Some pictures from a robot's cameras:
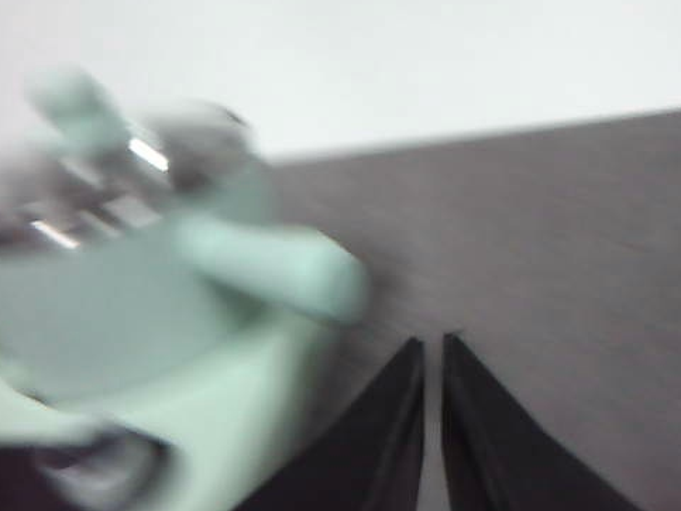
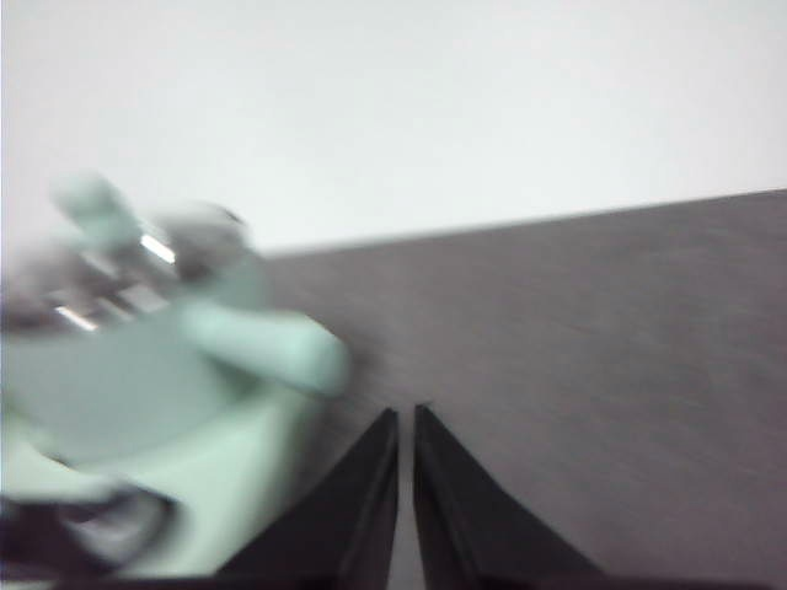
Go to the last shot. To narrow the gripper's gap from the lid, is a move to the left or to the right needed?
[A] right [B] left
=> [B] left
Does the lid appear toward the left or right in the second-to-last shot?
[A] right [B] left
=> [B] left
